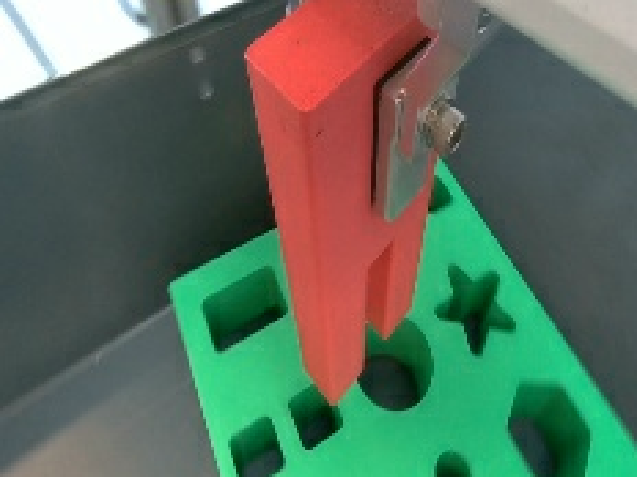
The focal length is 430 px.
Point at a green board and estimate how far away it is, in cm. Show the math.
Pixel: (495, 456)
Edges: (221, 476), (569, 349)
Size in pixels = √((569 - 221)² + (476 - 349)²) = 370 px
Physical size ≈ 23.3 cm
Distance from the camera = focal length × physical size / size in pixels = 430 × 23.3 / 370 = 27.1 cm
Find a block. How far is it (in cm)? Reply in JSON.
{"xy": [317, 78], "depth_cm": 11.1}
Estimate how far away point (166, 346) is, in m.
0.332
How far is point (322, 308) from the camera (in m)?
0.166
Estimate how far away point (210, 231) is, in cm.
34.5
